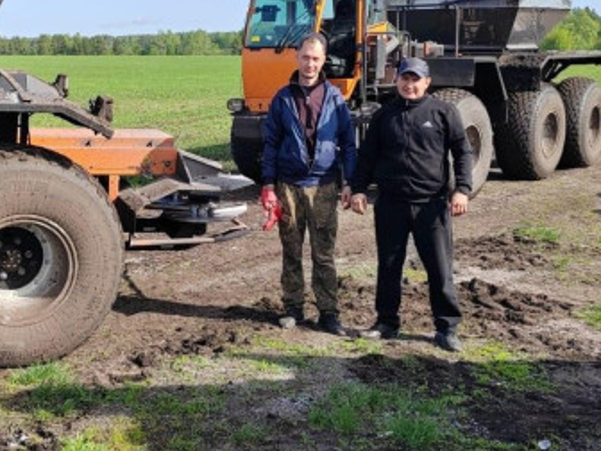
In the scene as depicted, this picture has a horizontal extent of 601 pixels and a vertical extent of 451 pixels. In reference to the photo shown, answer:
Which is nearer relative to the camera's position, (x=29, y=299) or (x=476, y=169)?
(x=29, y=299)

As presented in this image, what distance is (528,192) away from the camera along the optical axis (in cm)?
1155

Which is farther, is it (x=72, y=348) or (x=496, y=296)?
(x=496, y=296)

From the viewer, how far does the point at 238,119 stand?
1054 cm

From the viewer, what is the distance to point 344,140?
5845 mm

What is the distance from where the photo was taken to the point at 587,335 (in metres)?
6.03

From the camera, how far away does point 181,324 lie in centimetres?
594

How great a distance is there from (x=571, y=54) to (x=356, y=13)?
169 inches

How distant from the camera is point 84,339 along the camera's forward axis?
201 inches

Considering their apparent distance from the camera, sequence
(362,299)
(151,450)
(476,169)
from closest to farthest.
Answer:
(151,450) → (362,299) → (476,169)

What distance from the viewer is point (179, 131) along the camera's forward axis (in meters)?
18.2

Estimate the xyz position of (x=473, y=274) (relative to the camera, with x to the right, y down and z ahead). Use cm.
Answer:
(132, 38, 743)

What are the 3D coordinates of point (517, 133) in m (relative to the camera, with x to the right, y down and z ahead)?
(2.71, -1.17, 12.12)

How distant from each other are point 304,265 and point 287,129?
2055mm

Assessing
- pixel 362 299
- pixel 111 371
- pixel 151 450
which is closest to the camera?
pixel 151 450

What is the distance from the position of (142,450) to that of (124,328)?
1.88 m

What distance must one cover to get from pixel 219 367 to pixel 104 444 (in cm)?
119

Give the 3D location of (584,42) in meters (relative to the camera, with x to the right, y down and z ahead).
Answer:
(20.22, -13.23, 69.62)

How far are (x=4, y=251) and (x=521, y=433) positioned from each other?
284cm

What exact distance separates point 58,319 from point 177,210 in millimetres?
1262

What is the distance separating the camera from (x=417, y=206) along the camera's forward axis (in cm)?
566

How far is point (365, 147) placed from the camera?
19.0 feet
